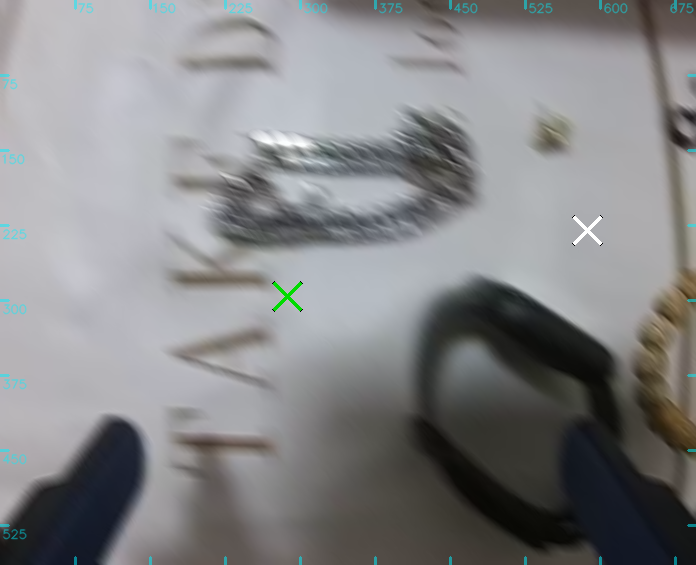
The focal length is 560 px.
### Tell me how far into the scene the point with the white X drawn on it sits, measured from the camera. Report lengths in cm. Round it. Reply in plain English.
About 15 centimetres from the camera.

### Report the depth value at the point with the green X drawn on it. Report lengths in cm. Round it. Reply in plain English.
15 centimetres, roughly.

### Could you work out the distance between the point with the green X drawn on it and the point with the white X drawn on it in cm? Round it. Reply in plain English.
Straight line: 9 centimetres.

